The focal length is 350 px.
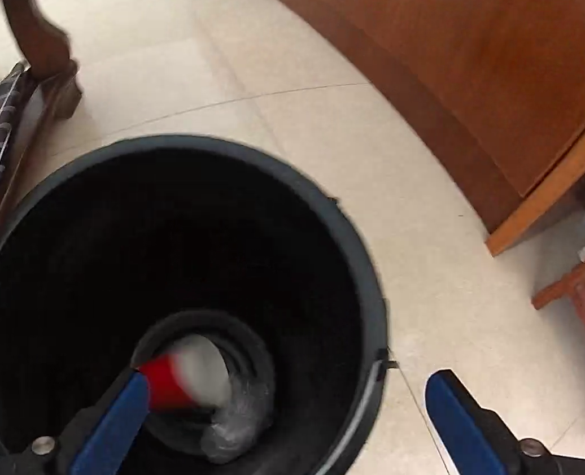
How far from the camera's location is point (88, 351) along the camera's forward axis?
264 mm

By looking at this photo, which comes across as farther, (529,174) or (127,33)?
(127,33)

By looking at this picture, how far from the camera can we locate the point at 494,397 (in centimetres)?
38.5

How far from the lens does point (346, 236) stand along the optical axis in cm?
19.1

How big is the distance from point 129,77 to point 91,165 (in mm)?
585

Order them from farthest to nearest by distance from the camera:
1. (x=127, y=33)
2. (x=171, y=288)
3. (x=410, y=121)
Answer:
(x=127, y=33)
(x=410, y=121)
(x=171, y=288)

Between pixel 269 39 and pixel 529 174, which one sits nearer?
pixel 529 174

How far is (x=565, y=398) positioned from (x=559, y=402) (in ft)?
0.07

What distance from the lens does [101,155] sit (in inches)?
7.95

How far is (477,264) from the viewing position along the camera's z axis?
494mm

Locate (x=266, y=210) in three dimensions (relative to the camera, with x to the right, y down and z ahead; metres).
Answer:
(-0.018, -0.018, 0.238)

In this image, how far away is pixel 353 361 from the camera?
17.9 cm

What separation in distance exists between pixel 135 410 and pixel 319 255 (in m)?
0.15

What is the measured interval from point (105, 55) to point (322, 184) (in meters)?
0.66

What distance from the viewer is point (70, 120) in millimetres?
561

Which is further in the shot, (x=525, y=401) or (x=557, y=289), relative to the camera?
(x=557, y=289)

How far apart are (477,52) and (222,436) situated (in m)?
0.60

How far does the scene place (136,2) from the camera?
903mm

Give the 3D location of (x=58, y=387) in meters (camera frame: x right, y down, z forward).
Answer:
(-0.184, 0.113, 0.207)

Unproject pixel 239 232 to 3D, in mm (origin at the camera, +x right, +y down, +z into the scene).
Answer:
(-43, -4, 278)

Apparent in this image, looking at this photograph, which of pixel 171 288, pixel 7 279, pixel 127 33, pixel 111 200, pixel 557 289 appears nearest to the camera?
pixel 7 279

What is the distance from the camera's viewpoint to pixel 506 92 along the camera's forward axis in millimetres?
399

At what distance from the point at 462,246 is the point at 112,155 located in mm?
499
